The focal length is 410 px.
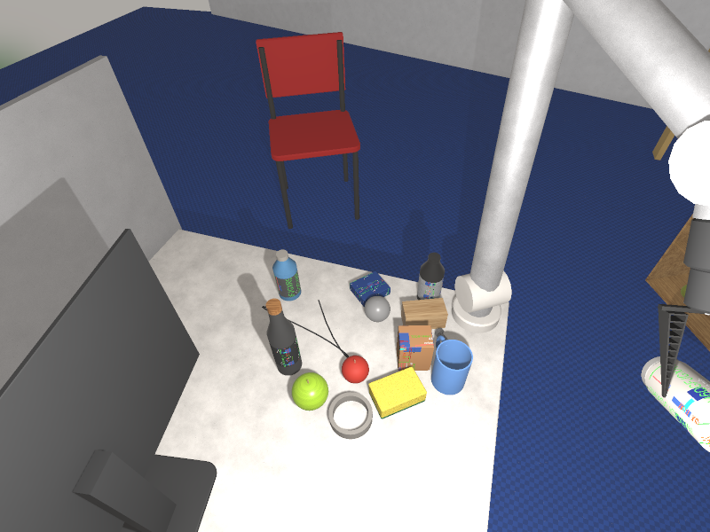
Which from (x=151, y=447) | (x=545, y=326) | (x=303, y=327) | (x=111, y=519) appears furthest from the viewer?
(x=545, y=326)

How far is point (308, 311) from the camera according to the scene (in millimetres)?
1101

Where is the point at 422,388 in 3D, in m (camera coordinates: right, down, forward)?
(0.147, 0.266, 0.896)

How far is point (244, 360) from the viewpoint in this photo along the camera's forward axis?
1003 mm

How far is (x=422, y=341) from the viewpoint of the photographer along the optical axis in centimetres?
91.0

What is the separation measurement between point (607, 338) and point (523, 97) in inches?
58.34

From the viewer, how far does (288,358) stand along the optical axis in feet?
3.022

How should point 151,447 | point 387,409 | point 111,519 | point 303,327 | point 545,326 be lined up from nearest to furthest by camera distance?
1. point 111,519
2. point 151,447
3. point 387,409
4. point 303,327
5. point 545,326

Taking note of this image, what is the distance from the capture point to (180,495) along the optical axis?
0.791 meters

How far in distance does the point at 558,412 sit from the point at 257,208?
72.27 inches

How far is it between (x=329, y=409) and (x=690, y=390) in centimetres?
62.1

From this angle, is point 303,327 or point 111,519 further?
point 303,327

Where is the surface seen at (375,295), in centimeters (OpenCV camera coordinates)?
(5.5, 7.9, 110.1)

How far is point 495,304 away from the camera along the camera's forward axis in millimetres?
988

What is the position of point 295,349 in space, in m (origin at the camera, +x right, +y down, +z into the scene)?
(-0.132, 0.187, 0.923)

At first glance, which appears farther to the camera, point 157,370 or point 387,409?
point 387,409

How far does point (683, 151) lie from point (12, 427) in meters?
0.812

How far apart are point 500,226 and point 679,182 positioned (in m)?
0.361

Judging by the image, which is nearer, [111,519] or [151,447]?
[111,519]

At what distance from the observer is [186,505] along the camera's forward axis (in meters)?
0.778

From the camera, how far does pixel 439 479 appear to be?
2.649 ft

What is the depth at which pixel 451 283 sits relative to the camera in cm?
200.1

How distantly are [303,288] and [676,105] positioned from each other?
0.890 meters
